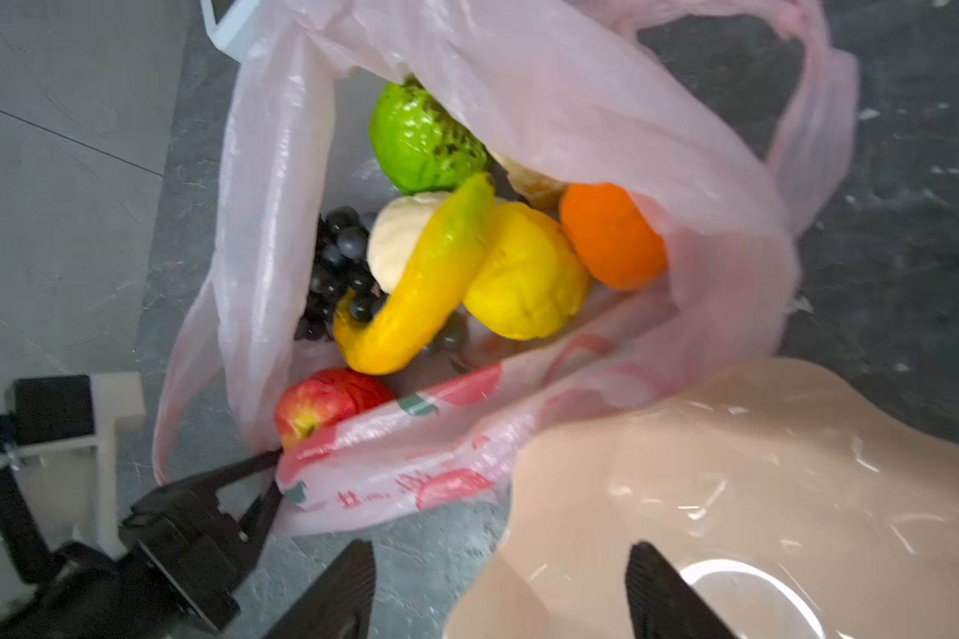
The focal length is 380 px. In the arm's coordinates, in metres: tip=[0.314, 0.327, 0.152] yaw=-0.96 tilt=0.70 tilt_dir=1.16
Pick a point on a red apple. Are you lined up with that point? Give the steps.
Red apple: at (322, 403)
Where the gripper would land if lowered vertically: (573, 481)
Error right in the image ≈ -0.148 m
Error up in the image ≈ 0.033 m
Image right, in the arm's axes = (cos(yaw), sin(yaw)) = (cos(-0.96), sin(-0.96)) = (0.574, -0.819)
Image up, in the arm's axes = (-sin(yaw), cos(yaw)) = (0.819, 0.574)
Move = error right * image right + error up * image up = -0.148 * (0.574, -0.819) + 0.033 * (0.819, 0.574) = (-0.058, 0.140) m
Goal = tip + move = (0.314, 0.327) + (-0.058, 0.140) = (0.256, 0.467) m
Length of the move = sqrt((-0.058)^2 + 0.140^2) = 0.152 m
Lined up (within 0.02 m)? 0.152 >= 0.02, so no
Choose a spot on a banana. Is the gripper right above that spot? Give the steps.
Banana: at (429, 276)
Where the gripper would land if lowered vertically: (573, 481)
Error right in the image ≈ -0.057 m
Error up in the image ≈ 0.088 m
Image right, in the arm's axes = (cos(yaw), sin(yaw)) = (cos(-0.96), sin(-0.96)) = (0.574, -0.819)
Image up, in the arm's axes = (-sin(yaw), cos(yaw)) = (0.819, 0.574)
Move = error right * image right + error up * image up = -0.057 * (0.574, -0.819) + 0.088 * (0.819, 0.574) = (0.039, 0.097) m
Goal = tip + move = (0.314, 0.327) + (0.039, 0.097) = (0.353, 0.424) m
Length of the move = sqrt(0.039^2 + 0.097^2) = 0.105 m
Lined up (within 0.02 m)? 0.105 >= 0.02, so no
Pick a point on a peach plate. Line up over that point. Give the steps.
Peach plate: at (806, 471)
Where the gripper would land if lowered vertically: (573, 481)
Error right in the image ≈ 0.087 m
Error up in the image ≈ 0.010 m
Image right, in the arm's axes = (cos(yaw), sin(yaw)) = (cos(-0.96), sin(-0.96)) = (0.574, -0.819)
Image up, in the arm's axes = (-sin(yaw), cos(yaw)) = (0.819, 0.574)
Move = error right * image right + error up * image up = 0.087 * (0.574, -0.819) + 0.010 * (0.819, 0.574) = (0.058, -0.066) m
Goal = tip + move = (0.314, 0.327) + (0.058, -0.066) = (0.372, 0.261) m
Length of the move = sqrt(0.058^2 + (-0.066)^2) = 0.088 m
Already lined up (within 0.02 m)? 0.088 >= 0.02, so no
